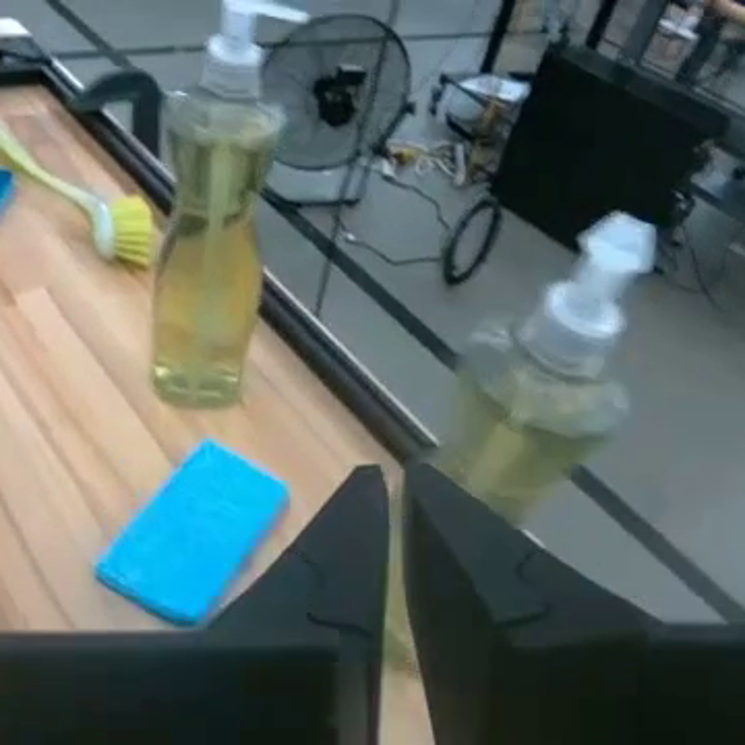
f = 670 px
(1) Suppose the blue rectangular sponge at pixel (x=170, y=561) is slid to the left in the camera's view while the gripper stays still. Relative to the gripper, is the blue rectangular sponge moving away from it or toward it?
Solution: away from it
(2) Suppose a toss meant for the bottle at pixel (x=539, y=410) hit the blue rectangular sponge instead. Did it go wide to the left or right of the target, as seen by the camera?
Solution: left
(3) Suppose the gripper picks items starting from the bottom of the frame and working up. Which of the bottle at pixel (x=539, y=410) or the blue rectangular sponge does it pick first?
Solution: the blue rectangular sponge
